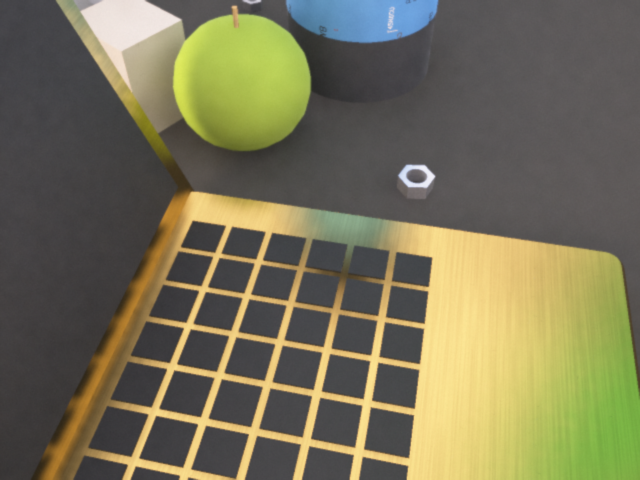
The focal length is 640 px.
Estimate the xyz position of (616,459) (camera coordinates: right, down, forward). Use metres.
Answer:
(0.103, 0.076, 0.221)

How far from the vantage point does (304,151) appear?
1.136 feet

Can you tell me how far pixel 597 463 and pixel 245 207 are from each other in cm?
18.0

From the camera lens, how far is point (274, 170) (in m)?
0.336

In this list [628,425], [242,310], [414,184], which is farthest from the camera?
[414,184]

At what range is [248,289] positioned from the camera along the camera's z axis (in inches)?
10.62

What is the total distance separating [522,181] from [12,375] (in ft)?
0.824

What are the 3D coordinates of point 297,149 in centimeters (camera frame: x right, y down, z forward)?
(-1.2, -4.9, 34.7)

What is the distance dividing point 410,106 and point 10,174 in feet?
0.760

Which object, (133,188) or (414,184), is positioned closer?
(133,188)

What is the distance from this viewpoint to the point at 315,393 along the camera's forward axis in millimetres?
238

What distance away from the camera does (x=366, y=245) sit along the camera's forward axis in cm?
28.6

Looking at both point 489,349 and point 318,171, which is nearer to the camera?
point 489,349

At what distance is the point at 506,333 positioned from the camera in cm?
25.5

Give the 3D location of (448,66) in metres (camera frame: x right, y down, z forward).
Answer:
(0.081, -0.109, 0.399)

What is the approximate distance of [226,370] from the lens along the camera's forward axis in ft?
0.798

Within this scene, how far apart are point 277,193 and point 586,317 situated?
0.512 ft

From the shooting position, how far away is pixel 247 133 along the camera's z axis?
12.31 inches

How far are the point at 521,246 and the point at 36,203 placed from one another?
0.657 ft

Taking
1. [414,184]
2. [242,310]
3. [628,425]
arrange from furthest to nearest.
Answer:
[414,184] → [242,310] → [628,425]

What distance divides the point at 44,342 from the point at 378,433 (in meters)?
0.120

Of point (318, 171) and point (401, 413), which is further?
point (318, 171)

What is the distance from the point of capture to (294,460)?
0.220 meters
